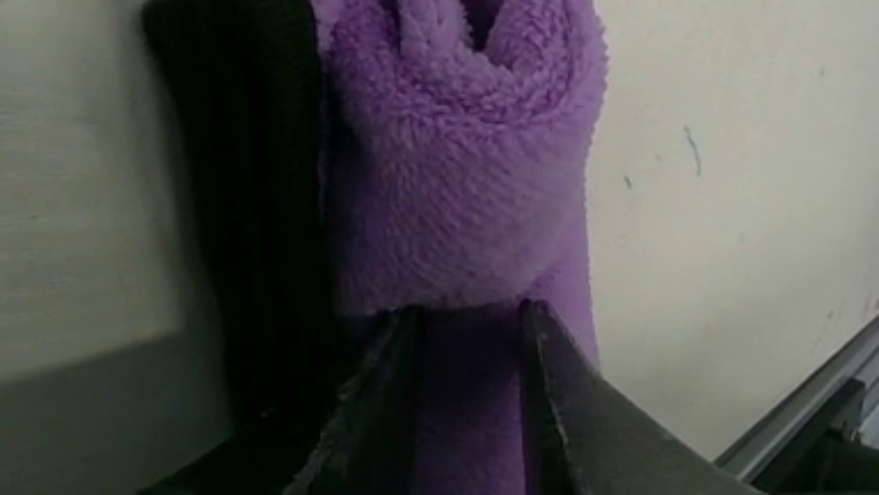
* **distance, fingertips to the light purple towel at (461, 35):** 5 centimetres
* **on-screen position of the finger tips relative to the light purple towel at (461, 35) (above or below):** below
